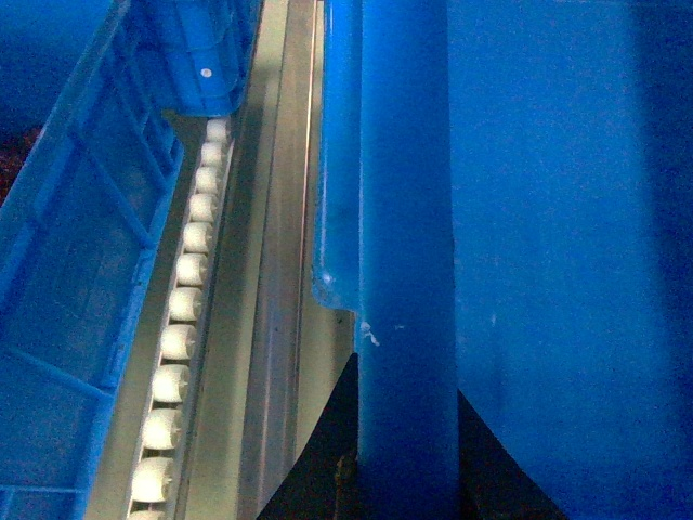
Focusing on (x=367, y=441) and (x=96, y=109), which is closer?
(x=367, y=441)

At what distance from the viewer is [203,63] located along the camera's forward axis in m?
0.45

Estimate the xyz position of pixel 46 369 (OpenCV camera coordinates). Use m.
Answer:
(-0.193, 0.062, 0.268)

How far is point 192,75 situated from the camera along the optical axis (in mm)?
458

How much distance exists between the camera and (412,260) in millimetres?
67

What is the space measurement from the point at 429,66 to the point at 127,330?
36.1 cm

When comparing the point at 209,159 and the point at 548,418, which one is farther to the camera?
the point at 209,159

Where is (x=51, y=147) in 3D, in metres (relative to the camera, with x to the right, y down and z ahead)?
(-0.182, -0.073, 0.257)

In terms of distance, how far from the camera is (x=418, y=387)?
0.07 meters

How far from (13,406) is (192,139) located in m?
0.34

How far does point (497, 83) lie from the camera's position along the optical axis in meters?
0.25

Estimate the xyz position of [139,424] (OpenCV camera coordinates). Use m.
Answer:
(-0.170, 0.121, 0.339)

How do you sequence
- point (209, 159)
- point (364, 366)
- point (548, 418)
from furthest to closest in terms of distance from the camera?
point (209, 159), point (548, 418), point (364, 366)

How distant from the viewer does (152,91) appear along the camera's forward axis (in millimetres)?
441

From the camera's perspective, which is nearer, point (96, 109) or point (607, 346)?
point (607, 346)

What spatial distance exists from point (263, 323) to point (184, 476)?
0.13 metres

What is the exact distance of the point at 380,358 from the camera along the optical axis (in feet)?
0.21

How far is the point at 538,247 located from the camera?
236 mm

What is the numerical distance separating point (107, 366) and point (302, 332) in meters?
0.16

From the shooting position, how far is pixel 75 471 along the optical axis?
0.962 feet

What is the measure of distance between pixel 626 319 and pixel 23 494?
343mm

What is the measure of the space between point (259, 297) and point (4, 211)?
6.46 inches

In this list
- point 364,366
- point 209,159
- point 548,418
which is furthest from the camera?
point 209,159
